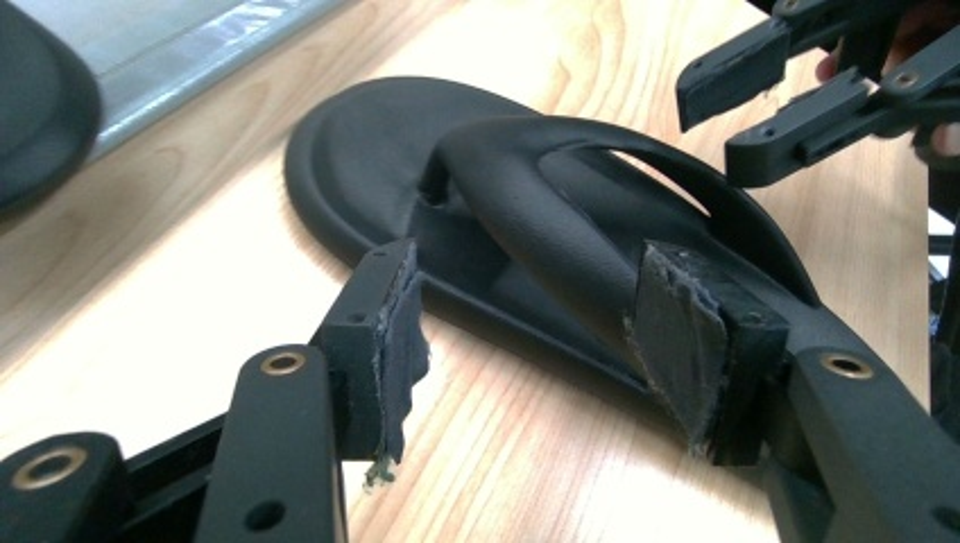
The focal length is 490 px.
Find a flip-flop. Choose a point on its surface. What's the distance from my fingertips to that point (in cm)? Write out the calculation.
Where the fingertips would meet: at (523, 280), depth ≈ 11.2 cm
Flip-flop: at (578, 261), depth ≈ 13.6 cm
Forward = object depth − fingertip depth = 13.6 − 11.2 = 2.4 cm
Right of the fingertips ≈ 1.7 cm
Down from the fingertips ≈ -0.5 cm
Total distance = √(forward² + right² + down²) = √(2.4² + 1.7² + (-0.5)²) = 3.0 cm
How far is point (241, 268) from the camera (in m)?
0.18
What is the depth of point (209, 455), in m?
0.07
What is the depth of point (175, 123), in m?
0.20
